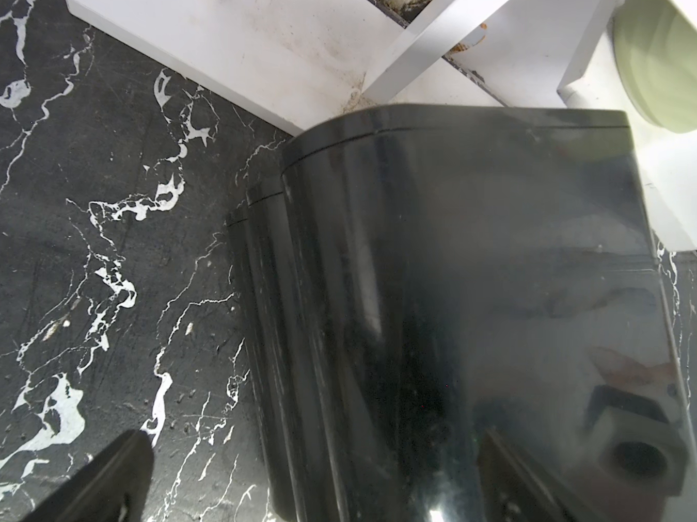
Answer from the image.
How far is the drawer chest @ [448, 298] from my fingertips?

0.058 m.

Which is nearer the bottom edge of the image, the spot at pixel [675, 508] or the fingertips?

The spot at pixel [675, 508].

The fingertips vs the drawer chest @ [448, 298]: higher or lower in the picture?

Lower.

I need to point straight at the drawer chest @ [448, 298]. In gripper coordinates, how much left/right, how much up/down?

0.042 m right; 0.025 m up.

